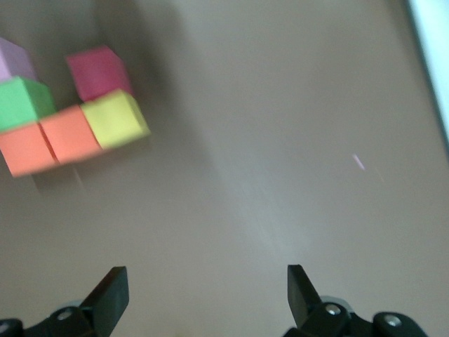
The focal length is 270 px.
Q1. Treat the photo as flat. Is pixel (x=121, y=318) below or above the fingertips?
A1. Below.

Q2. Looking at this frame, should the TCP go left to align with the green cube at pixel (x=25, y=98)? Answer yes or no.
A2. Yes.

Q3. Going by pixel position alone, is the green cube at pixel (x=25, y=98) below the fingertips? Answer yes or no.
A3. No.

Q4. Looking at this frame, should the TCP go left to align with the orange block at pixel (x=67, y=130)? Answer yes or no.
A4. Yes.

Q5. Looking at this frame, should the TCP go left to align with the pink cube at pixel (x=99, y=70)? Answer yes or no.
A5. Yes.

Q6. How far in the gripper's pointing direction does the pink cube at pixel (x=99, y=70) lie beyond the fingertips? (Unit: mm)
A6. 231 mm.

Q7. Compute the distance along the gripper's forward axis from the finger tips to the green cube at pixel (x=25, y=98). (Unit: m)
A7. 0.222 m.

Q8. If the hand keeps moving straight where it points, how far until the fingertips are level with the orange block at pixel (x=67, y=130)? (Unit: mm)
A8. 220 mm.

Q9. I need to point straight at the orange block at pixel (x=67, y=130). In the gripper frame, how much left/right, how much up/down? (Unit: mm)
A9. 205 mm to the left, then 89 mm up.

